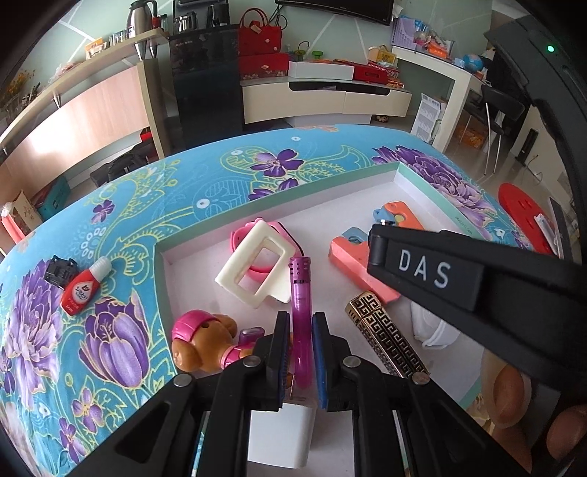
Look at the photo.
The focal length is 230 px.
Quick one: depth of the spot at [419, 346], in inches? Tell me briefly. Looking through the camera, the spot at [419, 346] is about 5.8 in away.
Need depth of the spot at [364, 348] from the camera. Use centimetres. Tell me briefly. The spot at [364, 348] is at a depth of 14.9 cm.
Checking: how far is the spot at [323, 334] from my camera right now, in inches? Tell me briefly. The range from the camera to the spot at [323, 334] is 3.7 in.
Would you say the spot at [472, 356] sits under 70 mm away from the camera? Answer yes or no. No
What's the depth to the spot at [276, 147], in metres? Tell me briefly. Along the camera's viewing axis, the spot at [276, 147] is 0.289 m out.
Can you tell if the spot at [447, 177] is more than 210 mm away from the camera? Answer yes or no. Yes
